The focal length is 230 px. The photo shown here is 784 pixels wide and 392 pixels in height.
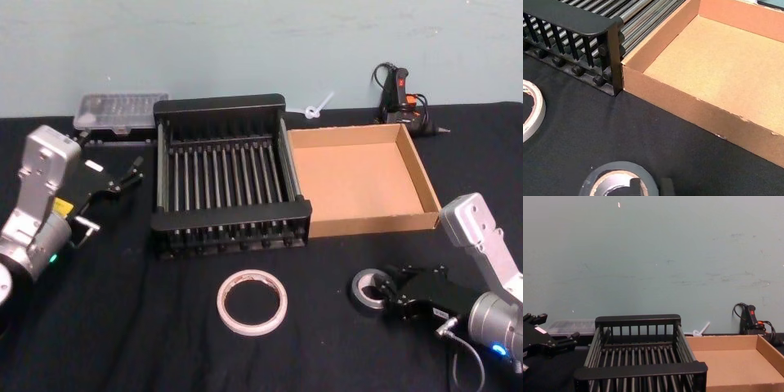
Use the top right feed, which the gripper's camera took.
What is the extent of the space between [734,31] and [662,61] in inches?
5.16

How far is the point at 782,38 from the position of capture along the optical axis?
0.34m

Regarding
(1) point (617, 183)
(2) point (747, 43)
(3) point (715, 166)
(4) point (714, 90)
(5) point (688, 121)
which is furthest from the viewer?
(2) point (747, 43)

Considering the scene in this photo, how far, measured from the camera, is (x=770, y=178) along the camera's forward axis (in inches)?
7.82

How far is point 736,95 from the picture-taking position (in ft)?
0.87

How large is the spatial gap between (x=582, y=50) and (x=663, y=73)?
10.5cm

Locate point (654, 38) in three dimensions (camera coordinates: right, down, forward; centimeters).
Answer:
(0.0, -6.9, 27.5)

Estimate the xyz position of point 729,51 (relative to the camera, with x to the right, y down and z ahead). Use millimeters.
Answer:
(102, -61, 319)

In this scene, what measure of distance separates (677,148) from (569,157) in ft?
0.33

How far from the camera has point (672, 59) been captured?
0.30 m

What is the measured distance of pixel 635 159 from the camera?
0.679ft

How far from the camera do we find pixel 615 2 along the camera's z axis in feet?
1.27

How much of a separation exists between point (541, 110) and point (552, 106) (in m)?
0.02

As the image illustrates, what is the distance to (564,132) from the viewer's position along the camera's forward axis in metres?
0.22

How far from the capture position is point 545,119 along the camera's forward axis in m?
0.23

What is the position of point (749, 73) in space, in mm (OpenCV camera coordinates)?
(117, -29, 291)

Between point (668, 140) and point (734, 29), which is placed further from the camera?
point (734, 29)

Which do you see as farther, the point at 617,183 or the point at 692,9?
the point at 692,9

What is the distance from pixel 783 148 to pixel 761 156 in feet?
0.08

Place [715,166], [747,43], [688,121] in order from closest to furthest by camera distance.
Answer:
[715,166], [688,121], [747,43]

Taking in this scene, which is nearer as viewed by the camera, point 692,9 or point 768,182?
point 768,182

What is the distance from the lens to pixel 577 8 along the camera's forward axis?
211mm

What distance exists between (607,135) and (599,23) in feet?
0.34
